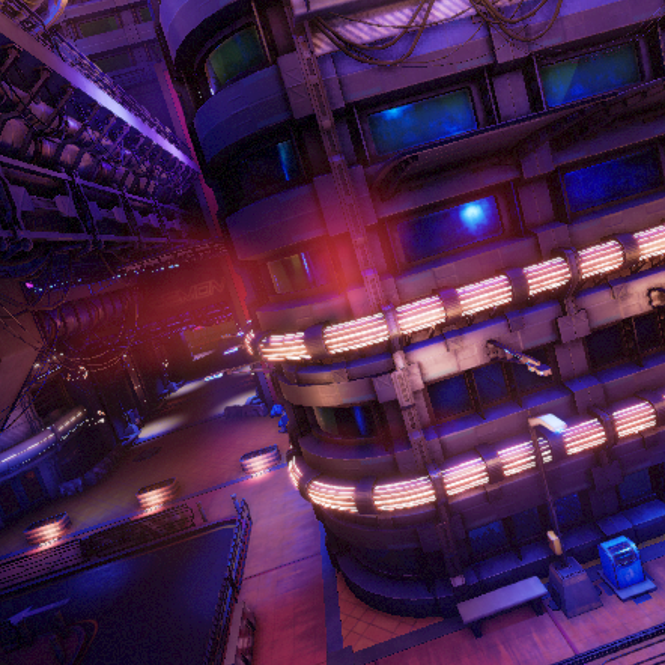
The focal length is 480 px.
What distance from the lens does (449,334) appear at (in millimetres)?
13176

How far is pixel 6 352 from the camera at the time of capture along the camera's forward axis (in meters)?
17.1

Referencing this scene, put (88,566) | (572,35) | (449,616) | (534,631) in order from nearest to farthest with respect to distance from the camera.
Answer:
1. (572,35)
2. (534,631)
3. (449,616)
4. (88,566)

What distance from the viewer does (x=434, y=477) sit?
13.0m

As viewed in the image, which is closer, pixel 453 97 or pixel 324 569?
pixel 453 97

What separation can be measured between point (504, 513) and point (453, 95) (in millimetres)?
12076

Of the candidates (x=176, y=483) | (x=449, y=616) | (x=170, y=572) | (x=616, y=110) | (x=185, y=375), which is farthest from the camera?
(x=185, y=375)

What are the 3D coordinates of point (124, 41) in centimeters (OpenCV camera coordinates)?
(-1712, -2413, 3937)

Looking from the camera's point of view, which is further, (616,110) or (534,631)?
(534,631)

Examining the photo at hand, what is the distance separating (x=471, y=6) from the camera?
434 inches

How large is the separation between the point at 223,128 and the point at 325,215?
12.4ft

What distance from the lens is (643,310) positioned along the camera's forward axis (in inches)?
529

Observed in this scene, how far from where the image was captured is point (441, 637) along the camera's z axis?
552 inches

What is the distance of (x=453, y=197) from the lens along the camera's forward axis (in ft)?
41.5

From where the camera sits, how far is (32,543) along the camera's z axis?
2856 centimetres

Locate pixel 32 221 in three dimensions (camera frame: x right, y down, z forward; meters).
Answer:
(-9.28, -3.49, 15.28)

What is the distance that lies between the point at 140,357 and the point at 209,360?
1645 cm

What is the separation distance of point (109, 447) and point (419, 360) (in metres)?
34.6

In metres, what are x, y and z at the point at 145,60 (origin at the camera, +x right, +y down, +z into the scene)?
(-15.66, -22.93, 40.08)

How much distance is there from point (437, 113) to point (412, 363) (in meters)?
6.90

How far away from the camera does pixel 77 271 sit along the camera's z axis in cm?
3737

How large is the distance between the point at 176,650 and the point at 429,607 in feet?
29.3

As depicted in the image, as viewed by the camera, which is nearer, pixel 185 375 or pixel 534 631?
pixel 534 631
